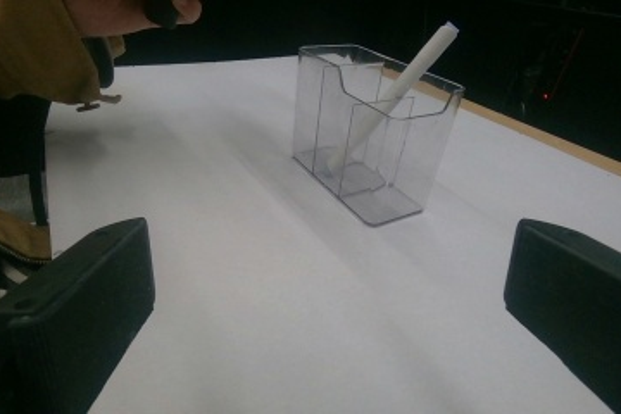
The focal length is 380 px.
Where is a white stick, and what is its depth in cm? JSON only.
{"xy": [444, 37], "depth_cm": 25.8}
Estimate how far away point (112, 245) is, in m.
0.07
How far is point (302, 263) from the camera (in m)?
0.24
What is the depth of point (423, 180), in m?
0.28
